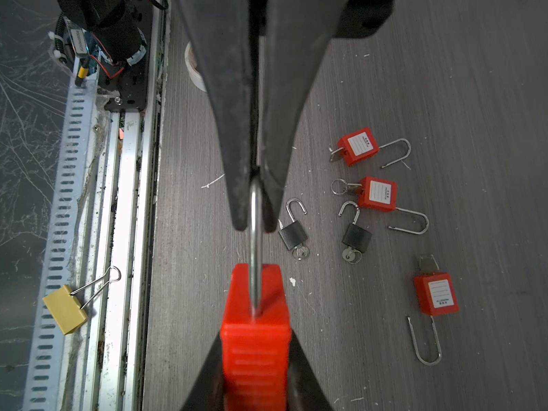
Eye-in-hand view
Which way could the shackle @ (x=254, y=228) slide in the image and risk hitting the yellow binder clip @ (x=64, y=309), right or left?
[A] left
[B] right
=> [A]
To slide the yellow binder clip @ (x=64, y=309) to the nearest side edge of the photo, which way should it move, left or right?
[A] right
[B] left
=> [B]
